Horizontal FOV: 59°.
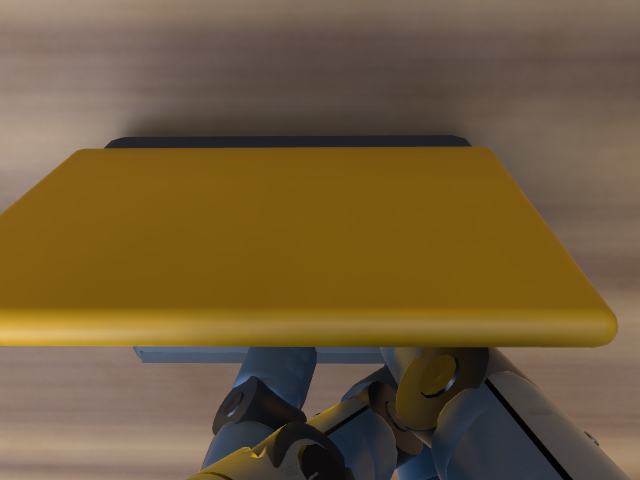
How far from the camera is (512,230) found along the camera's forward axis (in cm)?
9.3

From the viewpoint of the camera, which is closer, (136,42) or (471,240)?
(471,240)

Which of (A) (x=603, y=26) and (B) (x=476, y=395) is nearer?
(B) (x=476, y=395)

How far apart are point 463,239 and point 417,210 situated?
0.013 metres

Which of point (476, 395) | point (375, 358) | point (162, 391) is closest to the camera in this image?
point (476, 395)

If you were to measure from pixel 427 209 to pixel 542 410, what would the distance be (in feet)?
0.143

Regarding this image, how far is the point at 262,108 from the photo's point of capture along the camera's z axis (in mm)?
151

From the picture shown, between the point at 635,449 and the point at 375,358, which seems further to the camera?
the point at 635,449

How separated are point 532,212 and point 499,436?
4.7 cm

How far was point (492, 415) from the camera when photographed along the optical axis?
69 millimetres

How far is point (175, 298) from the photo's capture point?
7.7 centimetres

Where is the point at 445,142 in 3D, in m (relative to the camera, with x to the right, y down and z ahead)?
(0.032, -0.025, 0.143)

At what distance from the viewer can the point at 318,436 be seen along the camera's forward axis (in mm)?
86

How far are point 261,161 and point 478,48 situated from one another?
6.5 cm

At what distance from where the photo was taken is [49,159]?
0.523 ft

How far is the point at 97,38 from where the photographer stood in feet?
0.471

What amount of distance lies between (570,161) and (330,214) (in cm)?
9.1

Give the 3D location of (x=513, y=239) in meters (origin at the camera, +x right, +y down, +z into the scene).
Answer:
(0.031, 0.000, 0.091)

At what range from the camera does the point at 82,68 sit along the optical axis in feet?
0.483

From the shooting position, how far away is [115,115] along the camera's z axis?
0.502ft

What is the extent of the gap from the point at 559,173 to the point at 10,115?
15.3cm

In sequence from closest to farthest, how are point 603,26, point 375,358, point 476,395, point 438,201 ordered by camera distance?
1. point 476,395
2. point 438,201
3. point 603,26
4. point 375,358

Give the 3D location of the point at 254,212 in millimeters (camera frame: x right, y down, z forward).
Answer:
(-12, -5, 101)
